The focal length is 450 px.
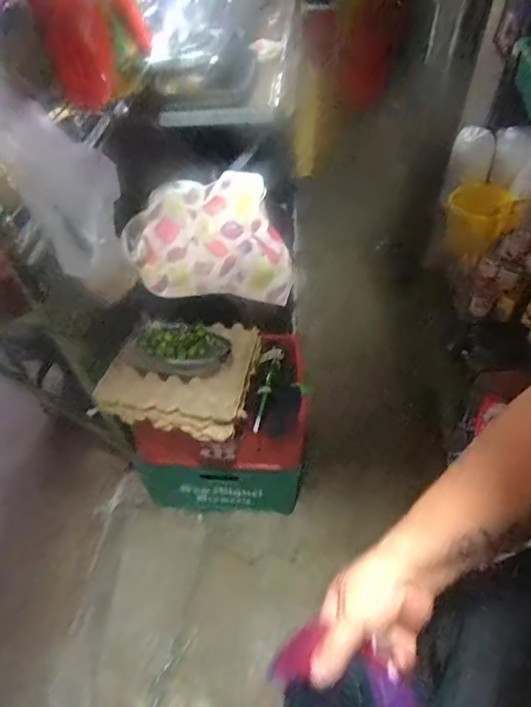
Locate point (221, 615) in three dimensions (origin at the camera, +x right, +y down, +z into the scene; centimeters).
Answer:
(-11.6, 68.4, 117.5)

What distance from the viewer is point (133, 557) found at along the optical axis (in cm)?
128.9

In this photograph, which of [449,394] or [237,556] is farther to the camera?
[449,394]

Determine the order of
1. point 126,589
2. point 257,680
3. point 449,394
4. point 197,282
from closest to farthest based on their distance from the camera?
point 197,282 → point 257,680 → point 126,589 → point 449,394

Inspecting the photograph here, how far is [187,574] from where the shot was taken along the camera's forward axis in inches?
48.31

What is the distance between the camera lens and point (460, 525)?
388 mm

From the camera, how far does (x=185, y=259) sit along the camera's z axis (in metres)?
0.95

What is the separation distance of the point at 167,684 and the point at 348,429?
82.9cm

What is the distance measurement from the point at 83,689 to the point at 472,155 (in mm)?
1754

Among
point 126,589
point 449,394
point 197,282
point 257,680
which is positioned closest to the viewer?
point 197,282

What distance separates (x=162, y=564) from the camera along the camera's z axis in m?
1.25

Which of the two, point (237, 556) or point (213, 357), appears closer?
point (213, 357)

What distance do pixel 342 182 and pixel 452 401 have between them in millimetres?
870

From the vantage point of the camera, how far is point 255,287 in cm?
101.7

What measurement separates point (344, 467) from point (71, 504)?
0.94 metres

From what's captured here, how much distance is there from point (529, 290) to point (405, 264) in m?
0.41

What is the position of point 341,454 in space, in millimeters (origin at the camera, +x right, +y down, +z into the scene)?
(244, 322, 1441)

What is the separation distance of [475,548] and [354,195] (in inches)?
59.48

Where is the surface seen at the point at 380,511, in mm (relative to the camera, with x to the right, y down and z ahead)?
(358, 491, 1404)

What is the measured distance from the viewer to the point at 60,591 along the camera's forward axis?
132.2 cm

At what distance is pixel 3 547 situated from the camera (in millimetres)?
1443

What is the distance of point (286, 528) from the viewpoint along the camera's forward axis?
1.33 meters
